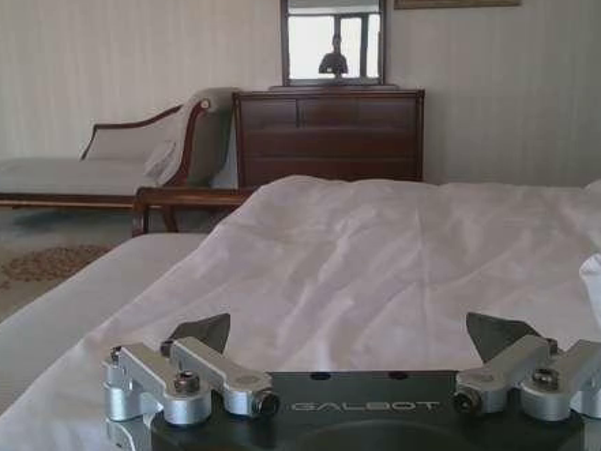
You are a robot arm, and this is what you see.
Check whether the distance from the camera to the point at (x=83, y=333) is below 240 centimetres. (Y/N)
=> Y
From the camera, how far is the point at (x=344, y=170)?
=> Close to 324 centimetres.
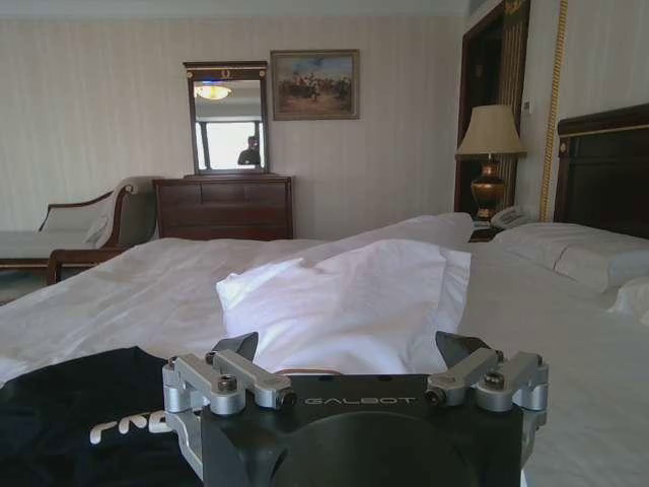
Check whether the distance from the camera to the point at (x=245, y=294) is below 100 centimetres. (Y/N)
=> Y
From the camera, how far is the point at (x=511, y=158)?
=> Close to 267 centimetres.
